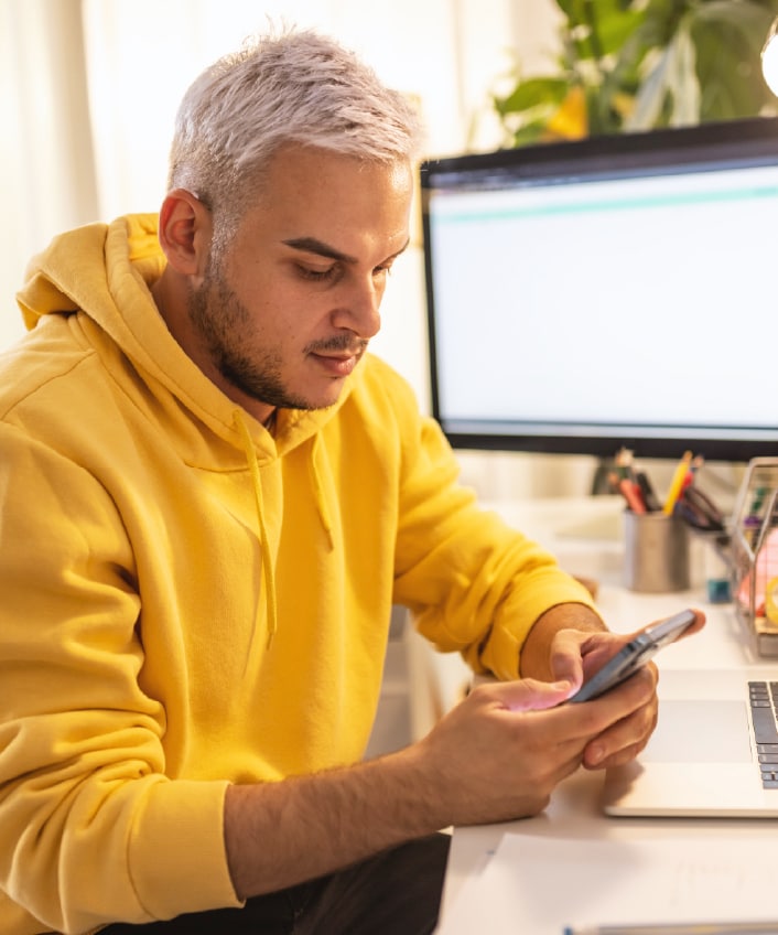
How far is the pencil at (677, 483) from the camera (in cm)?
114.5
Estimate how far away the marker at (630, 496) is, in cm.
116.8
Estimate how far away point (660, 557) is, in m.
1.141
